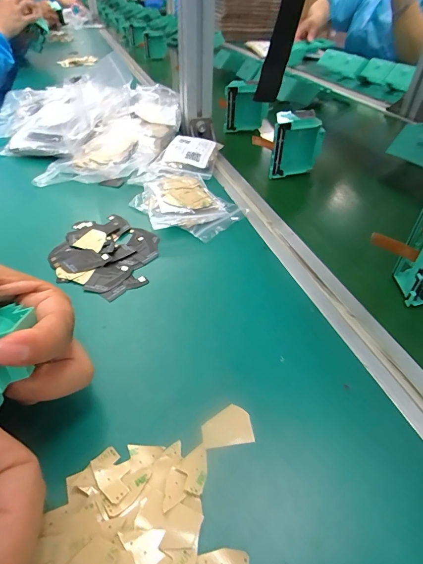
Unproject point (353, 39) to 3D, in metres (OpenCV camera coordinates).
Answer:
(0.471, -0.801, 1.108)

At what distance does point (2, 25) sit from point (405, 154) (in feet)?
3.46

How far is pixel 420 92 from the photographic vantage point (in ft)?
2.04

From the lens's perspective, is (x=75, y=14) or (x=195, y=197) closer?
(x=195, y=197)

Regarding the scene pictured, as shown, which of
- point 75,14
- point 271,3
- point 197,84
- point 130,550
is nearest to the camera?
point 130,550

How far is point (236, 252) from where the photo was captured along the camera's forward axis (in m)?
0.33

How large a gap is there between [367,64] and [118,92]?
71.5cm

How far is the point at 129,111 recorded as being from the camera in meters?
0.50

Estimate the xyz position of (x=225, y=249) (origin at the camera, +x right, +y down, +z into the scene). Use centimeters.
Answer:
(1.3, -3.2, 32.9)

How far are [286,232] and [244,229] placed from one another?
4.4 cm

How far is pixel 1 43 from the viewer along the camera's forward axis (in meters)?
0.84

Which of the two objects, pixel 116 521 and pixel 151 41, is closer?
pixel 116 521

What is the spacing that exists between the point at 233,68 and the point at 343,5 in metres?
0.61

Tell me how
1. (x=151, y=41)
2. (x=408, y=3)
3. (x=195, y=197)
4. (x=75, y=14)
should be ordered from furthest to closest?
(x=75, y=14) → (x=151, y=41) → (x=408, y=3) → (x=195, y=197)

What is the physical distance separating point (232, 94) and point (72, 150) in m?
0.28

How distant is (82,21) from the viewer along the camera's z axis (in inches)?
66.22

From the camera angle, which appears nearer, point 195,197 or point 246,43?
point 195,197

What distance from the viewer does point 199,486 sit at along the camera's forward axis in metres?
0.17

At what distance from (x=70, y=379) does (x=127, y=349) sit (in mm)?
75

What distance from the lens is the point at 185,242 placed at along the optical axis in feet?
1.10

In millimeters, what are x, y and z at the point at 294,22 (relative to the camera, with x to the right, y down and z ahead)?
(72, -226, 292)

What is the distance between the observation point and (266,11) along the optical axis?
1.26m

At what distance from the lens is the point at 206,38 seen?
451 millimetres
